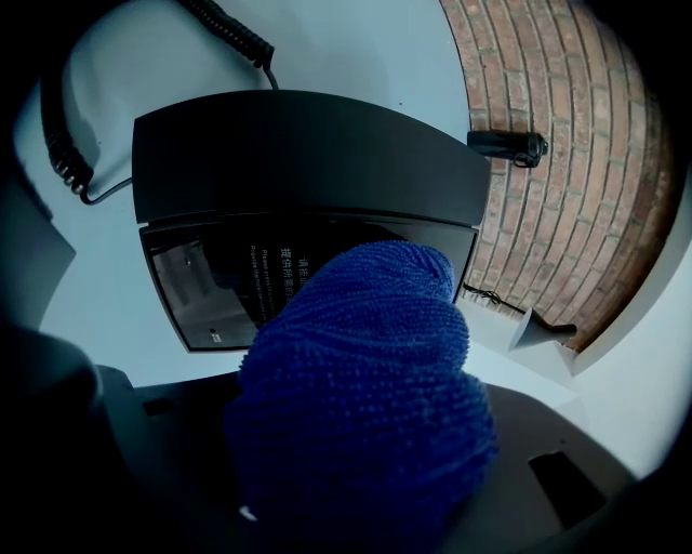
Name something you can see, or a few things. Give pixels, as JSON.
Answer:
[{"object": "phone", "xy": [303, 183]}, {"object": "cloth", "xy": [363, 399]}]

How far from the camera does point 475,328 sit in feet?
1.794

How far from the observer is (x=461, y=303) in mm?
641

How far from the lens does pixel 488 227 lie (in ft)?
1.448

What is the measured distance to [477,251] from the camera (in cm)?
51.7

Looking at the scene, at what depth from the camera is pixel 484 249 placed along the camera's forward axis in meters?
0.489

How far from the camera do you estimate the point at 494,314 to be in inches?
21.38

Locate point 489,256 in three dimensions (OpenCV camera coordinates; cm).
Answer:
(53.1, -6.8, 48.7)

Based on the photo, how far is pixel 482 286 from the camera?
1.849 ft

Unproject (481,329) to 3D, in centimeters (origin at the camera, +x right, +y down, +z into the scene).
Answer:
(55.3, 22.2, 53.3)

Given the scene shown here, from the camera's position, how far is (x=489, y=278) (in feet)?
1.723
